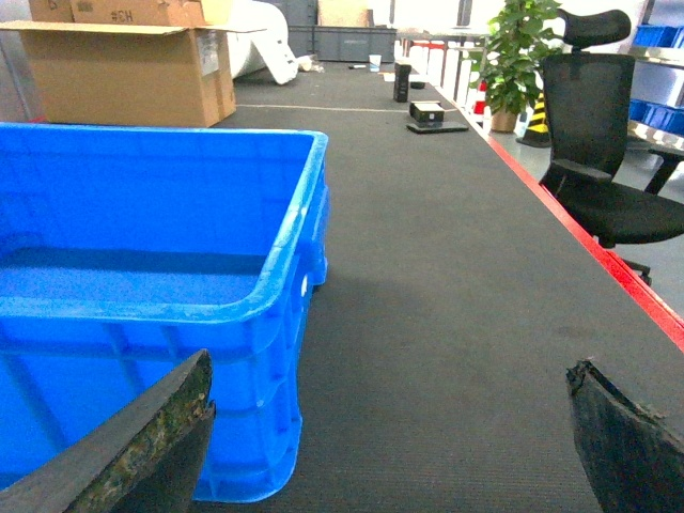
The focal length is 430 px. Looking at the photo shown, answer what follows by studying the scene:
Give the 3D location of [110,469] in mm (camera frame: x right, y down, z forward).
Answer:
(-36, 31, 65)

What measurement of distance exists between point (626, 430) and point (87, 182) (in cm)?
57.2

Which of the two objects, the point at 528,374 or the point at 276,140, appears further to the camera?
the point at 276,140

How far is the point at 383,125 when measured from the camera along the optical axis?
1.240 metres

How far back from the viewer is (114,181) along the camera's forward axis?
50.0 centimetres

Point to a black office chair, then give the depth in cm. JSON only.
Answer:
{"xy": [603, 160], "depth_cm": 175.8}

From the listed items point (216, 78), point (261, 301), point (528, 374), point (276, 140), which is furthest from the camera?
point (216, 78)

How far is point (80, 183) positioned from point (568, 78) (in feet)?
5.918

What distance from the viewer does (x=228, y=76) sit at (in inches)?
49.70

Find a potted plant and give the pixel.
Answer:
(512, 53)

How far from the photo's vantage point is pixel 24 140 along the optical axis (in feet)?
1.566

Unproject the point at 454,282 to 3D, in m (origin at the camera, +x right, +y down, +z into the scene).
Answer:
(0.131, 0.022, 0.537)

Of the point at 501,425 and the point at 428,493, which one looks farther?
the point at 501,425

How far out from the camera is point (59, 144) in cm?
47.8

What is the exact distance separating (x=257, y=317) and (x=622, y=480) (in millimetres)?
161

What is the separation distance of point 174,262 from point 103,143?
0.507 ft

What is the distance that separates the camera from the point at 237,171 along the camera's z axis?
483 mm

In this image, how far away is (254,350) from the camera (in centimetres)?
21.7

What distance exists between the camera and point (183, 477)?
0.088 metres

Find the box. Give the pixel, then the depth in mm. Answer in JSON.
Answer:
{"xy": [128, 354], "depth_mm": 214}
